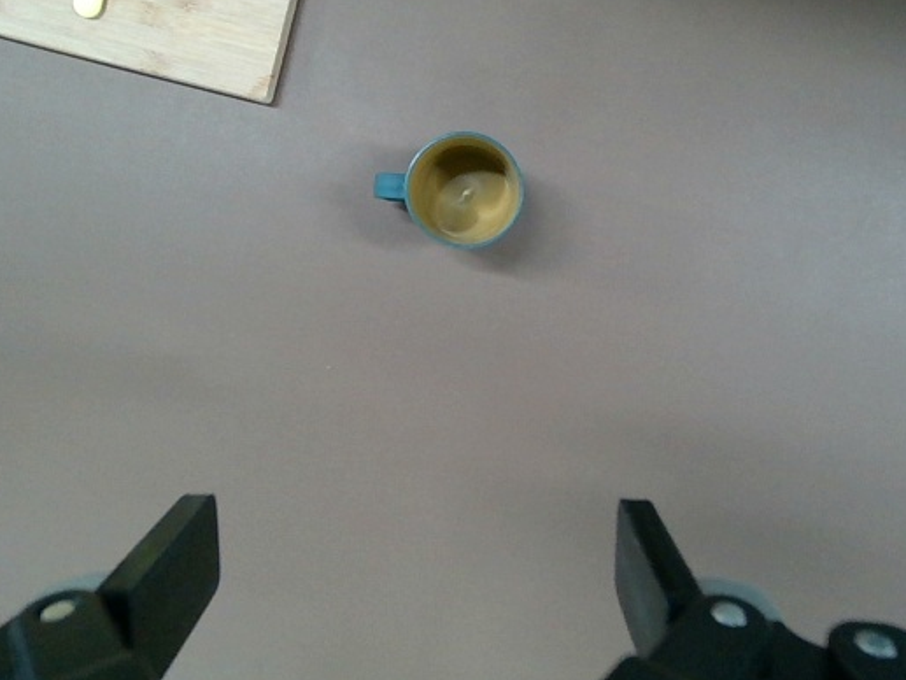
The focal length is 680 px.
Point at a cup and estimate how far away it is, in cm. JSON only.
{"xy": [458, 190], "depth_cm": 56.9}
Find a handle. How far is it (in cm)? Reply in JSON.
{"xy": [88, 0], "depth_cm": 55.2}
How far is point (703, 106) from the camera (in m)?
0.562
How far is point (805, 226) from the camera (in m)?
0.566
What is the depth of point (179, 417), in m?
0.587
